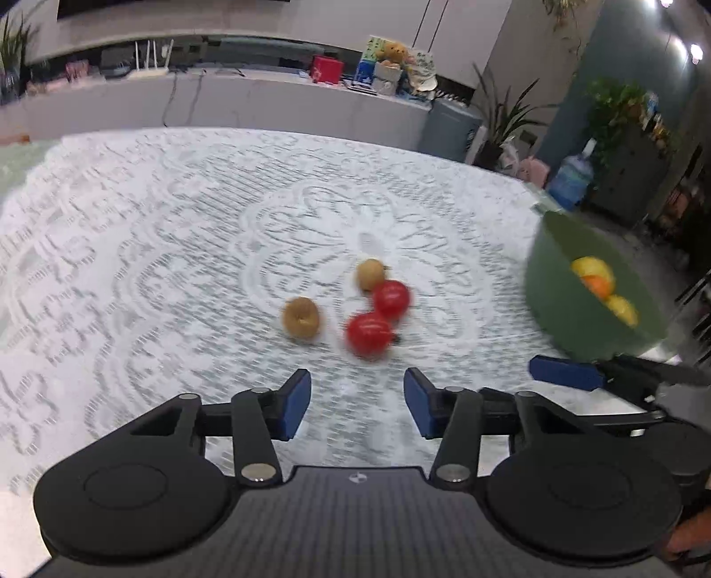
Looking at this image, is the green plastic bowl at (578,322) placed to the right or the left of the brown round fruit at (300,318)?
right

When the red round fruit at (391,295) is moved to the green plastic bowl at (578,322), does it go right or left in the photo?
right

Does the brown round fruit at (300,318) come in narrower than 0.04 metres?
yes

